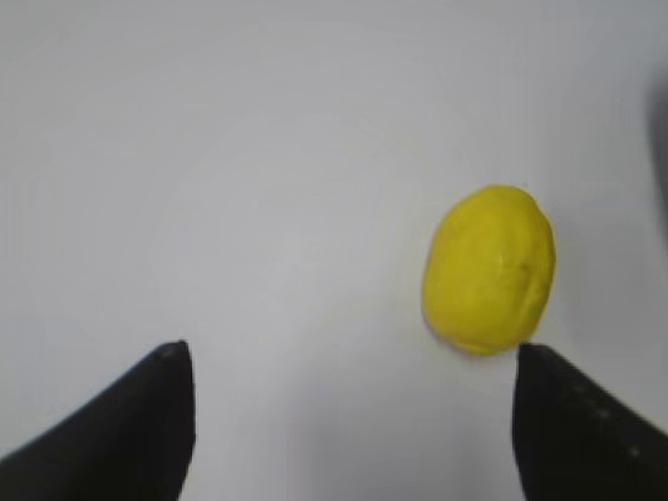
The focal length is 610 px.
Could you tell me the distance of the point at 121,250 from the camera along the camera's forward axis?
1.113ft

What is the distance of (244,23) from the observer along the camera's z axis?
0.368m

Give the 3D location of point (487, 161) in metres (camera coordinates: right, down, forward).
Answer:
(0.088, -0.051, 0.349)

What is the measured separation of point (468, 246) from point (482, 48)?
0.159m

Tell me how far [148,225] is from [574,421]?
0.288 metres

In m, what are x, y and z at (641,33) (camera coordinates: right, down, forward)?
(0.180, -0.128, 0.358)

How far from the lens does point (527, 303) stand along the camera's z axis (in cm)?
26.1

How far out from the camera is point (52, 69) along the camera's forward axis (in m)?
0.362

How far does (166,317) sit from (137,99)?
12.9 centimetres

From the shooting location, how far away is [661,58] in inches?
13.91

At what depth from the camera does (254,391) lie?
1.056 feet

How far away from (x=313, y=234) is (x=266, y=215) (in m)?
0.028

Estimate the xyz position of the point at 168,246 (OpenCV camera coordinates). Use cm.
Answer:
(-9.0, -0.2, 33.9)

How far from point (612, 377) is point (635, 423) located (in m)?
0.250

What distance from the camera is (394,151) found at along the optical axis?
1.144 ft

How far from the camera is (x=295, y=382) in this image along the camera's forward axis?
323 mm

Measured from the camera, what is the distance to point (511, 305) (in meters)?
0.259

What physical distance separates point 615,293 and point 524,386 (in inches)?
9.45
